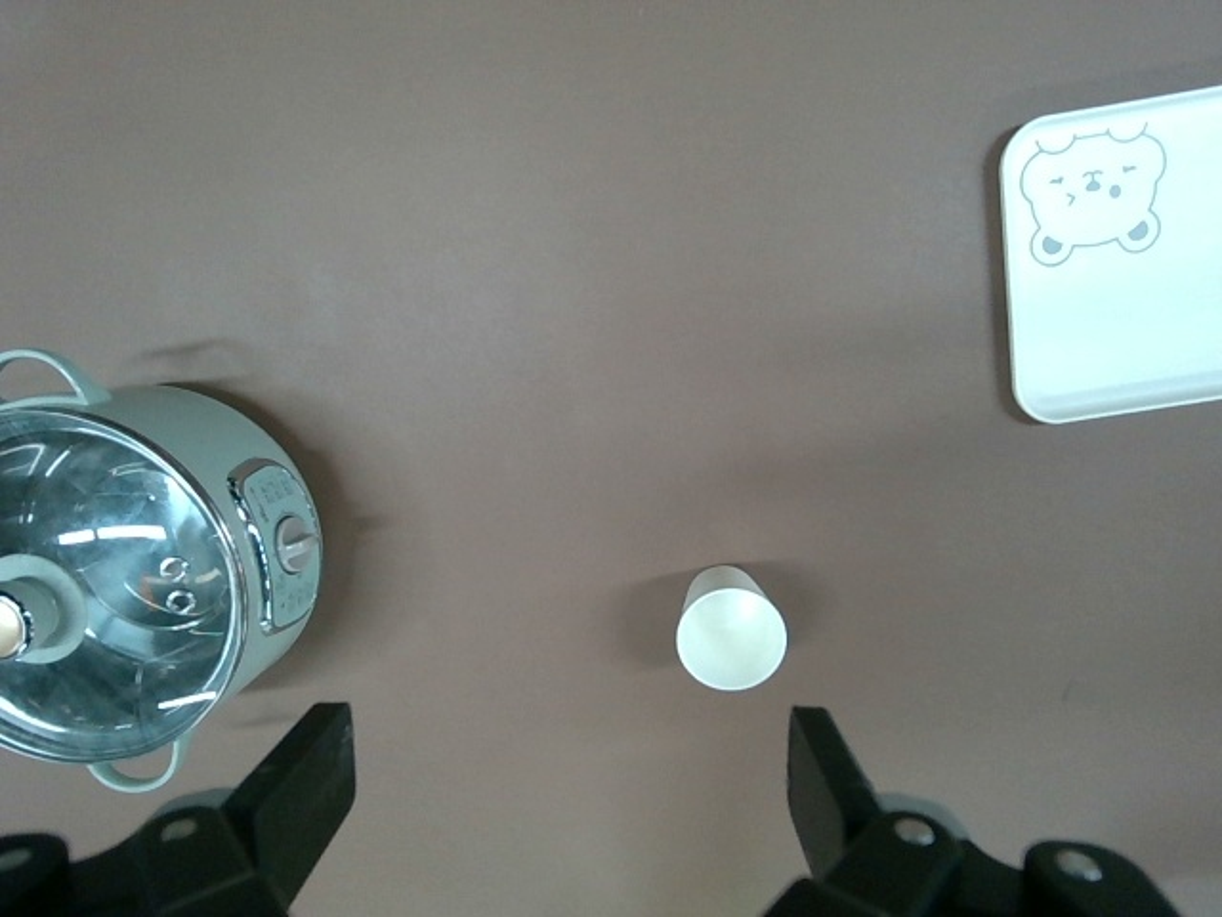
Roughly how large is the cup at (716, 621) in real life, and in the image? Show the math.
True size ~ 8.0 cm
Edge pixels: (688, 593), (769, 674)
Apparent size = sqrt((769 - 688)**2 + (674 - 593)**2) = 115 px
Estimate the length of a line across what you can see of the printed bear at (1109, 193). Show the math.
True size ~ 9.0 cm
Edge pixels: (1032, 206), (1156, 186)
Apparent size = sqrt((1156 - 1032)**2 + (206 - 186)**2) = 126 px
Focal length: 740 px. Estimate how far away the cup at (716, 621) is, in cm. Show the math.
Distance from the camera = focal length * true size / apparent size = 740 * 8.0 / 115 = 51.5 cm
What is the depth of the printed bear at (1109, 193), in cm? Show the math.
Distance from the camera = focal length * true size / apparent size = 740 * 9.0 / 126 = 52.9 cm
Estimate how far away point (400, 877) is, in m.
0.664
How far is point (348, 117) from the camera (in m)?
0.544
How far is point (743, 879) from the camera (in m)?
0.653
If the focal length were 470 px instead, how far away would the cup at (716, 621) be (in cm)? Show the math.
Distance from the camera = focal length * true size / apparent size = 470 * 8.0 / 115 = 32.7 cm
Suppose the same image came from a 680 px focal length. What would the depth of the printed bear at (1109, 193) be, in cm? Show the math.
Distance from the camera = focal length * true size / apparent size = 680 * 9.0 / 126 = 48.6 cm
